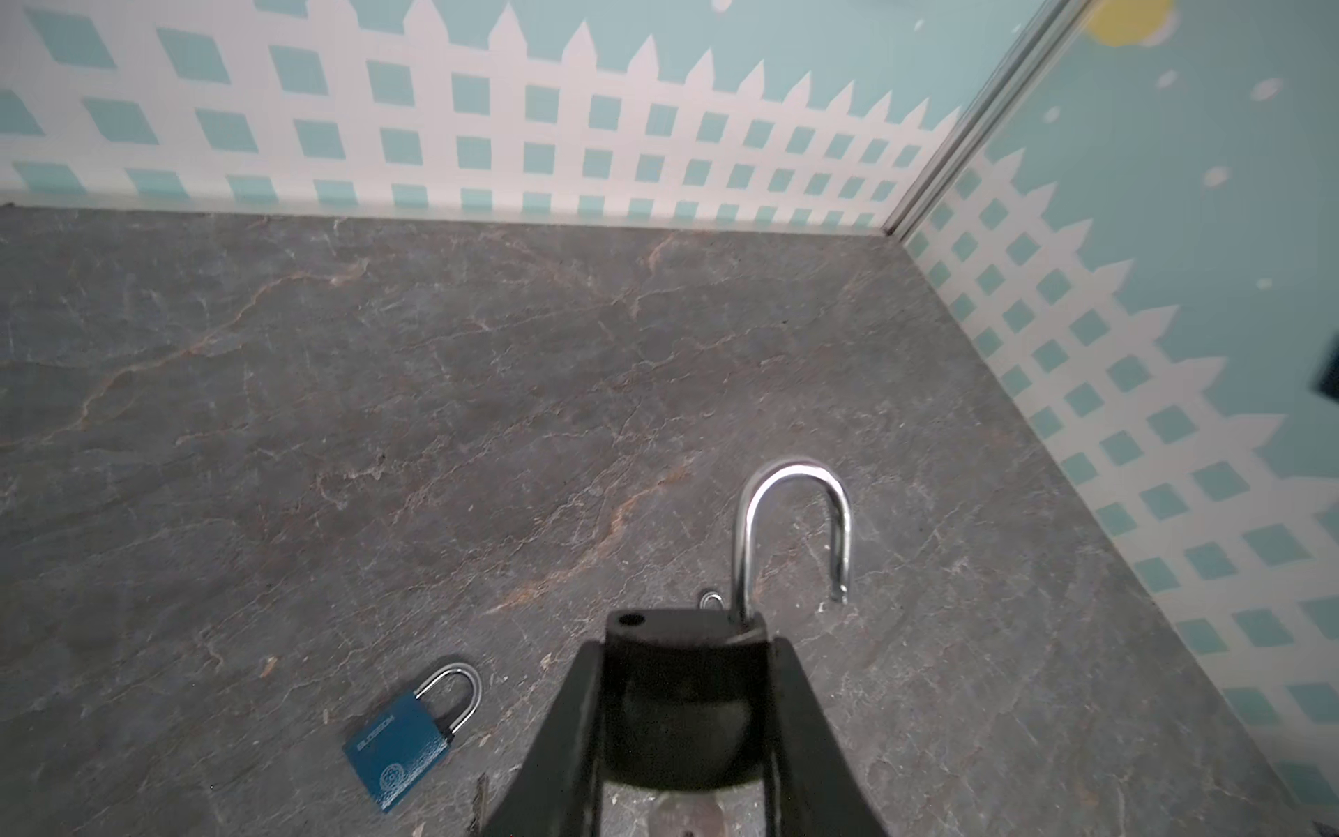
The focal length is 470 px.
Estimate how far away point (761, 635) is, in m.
0.09
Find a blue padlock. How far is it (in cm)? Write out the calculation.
Position in the image: (402, 742)
Edge pixels: (392, 703), (444, 756)
Apparent size = √((444 − 392)² + (756 − 703)²) = 74 px
True size ≈ 3.7 cm
Distance from the camera = focal length × true size / apparent size = 470 × 3.7 / 74 = 23.5 cm
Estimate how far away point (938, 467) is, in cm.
47.3
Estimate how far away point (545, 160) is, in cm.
47.4
